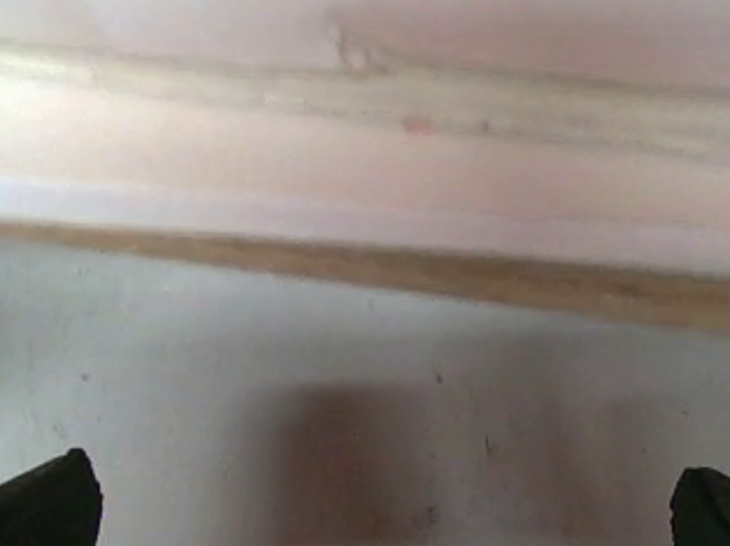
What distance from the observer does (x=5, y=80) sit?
7.5 cm

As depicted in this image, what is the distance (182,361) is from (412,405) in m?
0.05

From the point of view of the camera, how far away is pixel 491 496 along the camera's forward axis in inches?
7.68

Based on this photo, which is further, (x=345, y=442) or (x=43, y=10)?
(x=345, y=442)

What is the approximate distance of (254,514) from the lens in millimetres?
192

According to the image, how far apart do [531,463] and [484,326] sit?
0.04 meters

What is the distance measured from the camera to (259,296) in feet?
0.73

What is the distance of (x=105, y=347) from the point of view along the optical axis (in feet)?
0.70

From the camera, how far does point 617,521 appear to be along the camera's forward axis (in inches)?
7.56

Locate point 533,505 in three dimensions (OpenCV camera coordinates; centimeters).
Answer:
(3.6, 5.0, 19.4)

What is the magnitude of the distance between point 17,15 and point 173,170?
0.02 meters

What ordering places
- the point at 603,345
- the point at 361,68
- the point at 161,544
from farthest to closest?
the point at 603,345 > the point at 161,544 > the point at 361,68

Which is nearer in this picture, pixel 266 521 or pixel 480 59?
pixel 480 59

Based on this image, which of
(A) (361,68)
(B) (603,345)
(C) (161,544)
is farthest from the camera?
(B) (603,345)

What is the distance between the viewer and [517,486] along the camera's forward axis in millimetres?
196

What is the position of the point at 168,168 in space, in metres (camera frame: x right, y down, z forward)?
(-0.016, -0.008, 0.076)

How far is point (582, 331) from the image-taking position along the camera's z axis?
0.22 m

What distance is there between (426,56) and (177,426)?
0.15 metres

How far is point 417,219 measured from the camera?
75 mm

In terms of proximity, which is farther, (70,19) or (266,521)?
(266,521)

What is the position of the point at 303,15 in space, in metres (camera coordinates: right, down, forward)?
(-0.005, -0.020, 0.075)

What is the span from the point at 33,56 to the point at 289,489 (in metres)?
0.14

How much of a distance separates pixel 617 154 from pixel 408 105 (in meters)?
0.02
